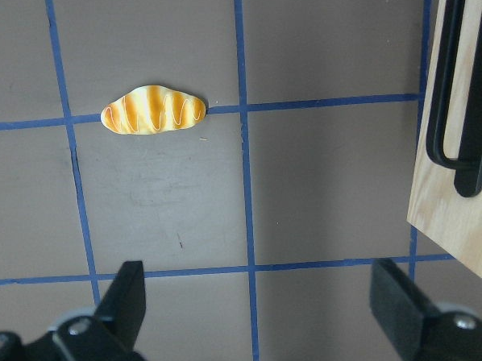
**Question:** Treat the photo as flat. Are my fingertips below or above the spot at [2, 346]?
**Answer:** The fingertips appear above the spot at [2, 346] in the photo.

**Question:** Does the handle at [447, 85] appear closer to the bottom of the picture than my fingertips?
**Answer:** No.

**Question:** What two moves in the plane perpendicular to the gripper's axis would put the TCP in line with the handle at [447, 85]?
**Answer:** Shift 0.146 m right and 0.078 m up.

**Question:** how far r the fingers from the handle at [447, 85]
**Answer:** The gap is 0.218 m.

